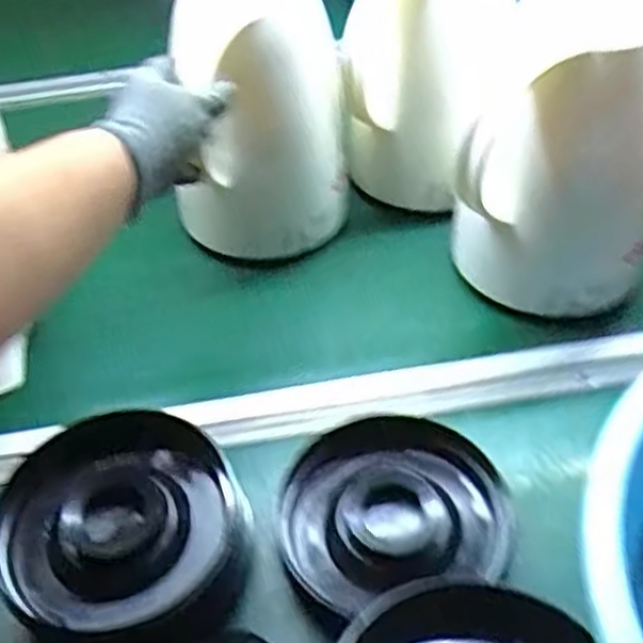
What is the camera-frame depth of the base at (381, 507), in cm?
54.9
